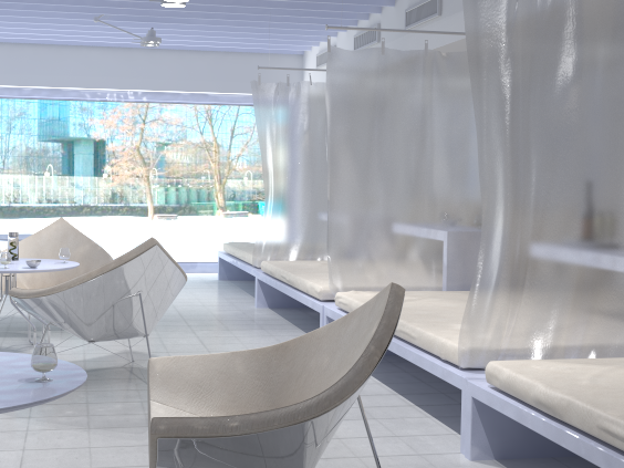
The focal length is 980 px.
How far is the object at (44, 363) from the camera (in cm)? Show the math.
Edge pixels: (47, 341), (41, 381)
Actual span ≈ 10.3 cm
Span in the image = √((47 - 41)² + (381 - 341)²) = 40 px
Depth = focal length × actual span / span in the image = 980 × 10.3 / 40 = 252.3 cm
